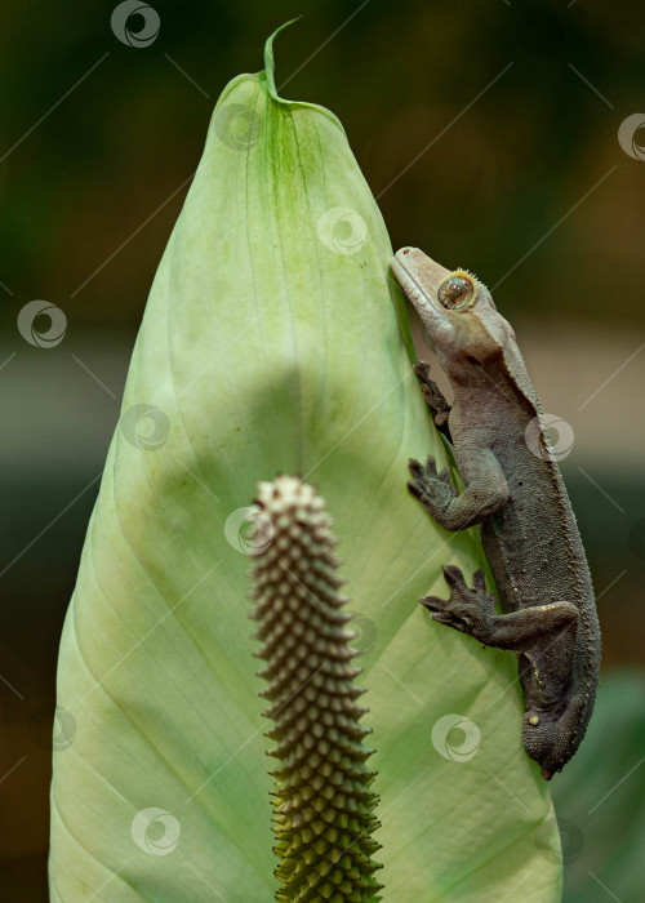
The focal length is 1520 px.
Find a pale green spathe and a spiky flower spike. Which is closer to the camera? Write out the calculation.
Pale green spathe: at (179, 579), depth ~ 27.8 cm
Spiky flower spike: at (314, 704), depth ~ 24.9 cm
Comparison: 24.9 < 27.8
Closer: spiky flower spike
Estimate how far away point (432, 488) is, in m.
0.288
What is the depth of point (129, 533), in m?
0.274
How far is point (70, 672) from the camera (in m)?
0.281
